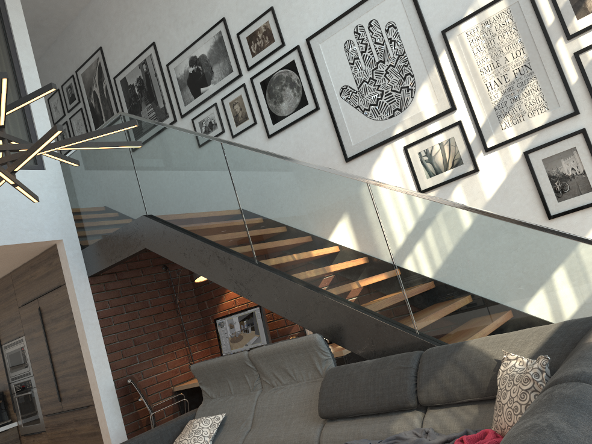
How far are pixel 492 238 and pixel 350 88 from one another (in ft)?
7.31

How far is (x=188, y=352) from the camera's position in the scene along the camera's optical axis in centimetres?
569

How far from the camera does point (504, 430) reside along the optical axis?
86.0 inches

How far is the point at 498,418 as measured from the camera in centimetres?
221

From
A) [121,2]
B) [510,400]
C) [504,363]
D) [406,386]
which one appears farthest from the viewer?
[121,2]

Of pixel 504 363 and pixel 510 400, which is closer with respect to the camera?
pixel 510 400

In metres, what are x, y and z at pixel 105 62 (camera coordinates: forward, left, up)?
(6.69, 2.39, 1.99)

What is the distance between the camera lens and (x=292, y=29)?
4903 mm

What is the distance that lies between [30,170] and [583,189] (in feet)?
15.2

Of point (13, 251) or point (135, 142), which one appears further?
point (13, 251)

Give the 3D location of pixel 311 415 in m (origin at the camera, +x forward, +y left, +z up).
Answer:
(3.17, -0.09, -1.15)

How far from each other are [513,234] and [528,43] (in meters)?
1.67

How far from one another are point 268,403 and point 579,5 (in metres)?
3.29

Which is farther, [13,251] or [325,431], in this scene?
[13,251]

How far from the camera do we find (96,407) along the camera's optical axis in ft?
16.0

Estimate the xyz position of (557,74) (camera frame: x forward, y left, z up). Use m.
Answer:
(3.57, -1.75, 0.99)

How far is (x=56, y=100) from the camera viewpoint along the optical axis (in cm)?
747

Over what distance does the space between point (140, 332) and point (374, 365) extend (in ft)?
10.2

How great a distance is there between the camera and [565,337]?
2.32 metres

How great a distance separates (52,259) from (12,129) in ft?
4.24

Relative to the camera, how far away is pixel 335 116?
4.66 metres

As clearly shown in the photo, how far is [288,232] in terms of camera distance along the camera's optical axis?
3616 millimetres

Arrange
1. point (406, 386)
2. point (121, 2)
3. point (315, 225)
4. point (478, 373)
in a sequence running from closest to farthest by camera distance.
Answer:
point (478, 373)
point (406, 386)
point (315, 225)
point (121, 2)
